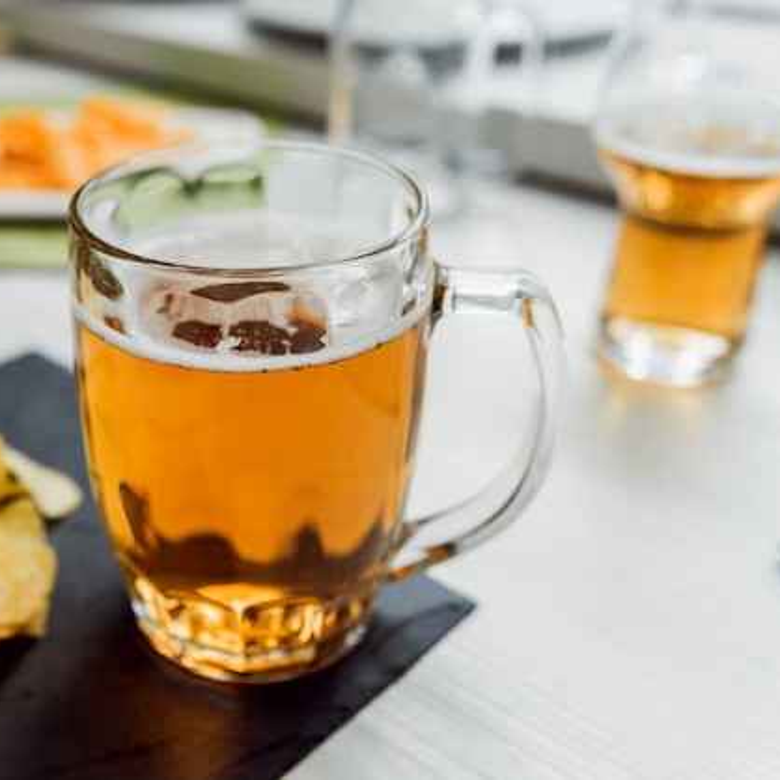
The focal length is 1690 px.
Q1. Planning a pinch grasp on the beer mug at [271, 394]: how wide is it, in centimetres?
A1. 11.7 cm.

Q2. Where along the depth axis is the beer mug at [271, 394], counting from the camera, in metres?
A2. 0.391 m.

